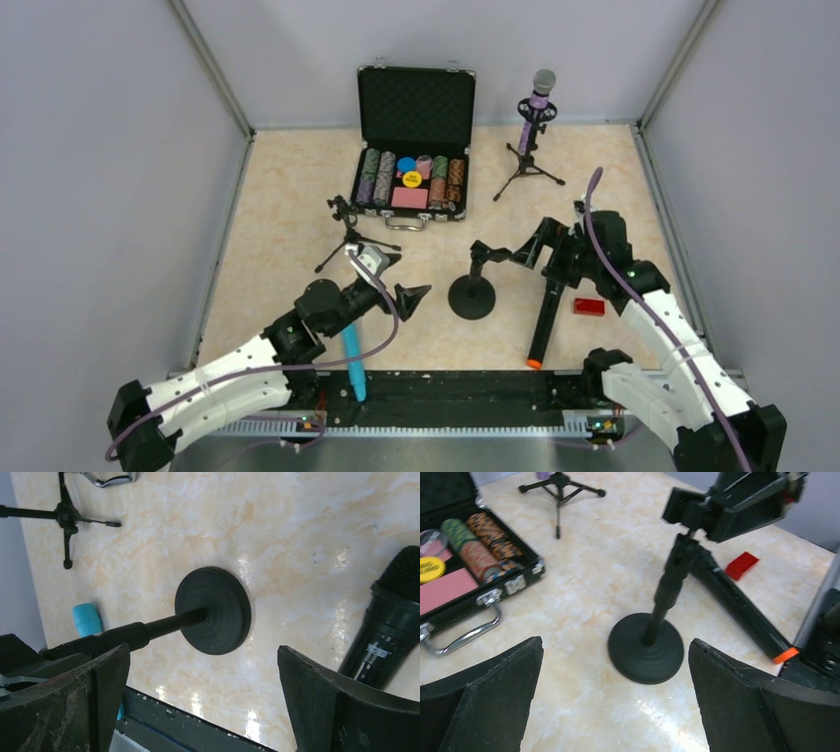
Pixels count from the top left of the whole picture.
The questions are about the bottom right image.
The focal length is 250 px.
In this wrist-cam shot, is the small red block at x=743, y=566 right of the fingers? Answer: Yes
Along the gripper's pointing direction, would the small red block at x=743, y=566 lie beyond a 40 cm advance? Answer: No
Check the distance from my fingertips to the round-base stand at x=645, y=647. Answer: 20.7 cm
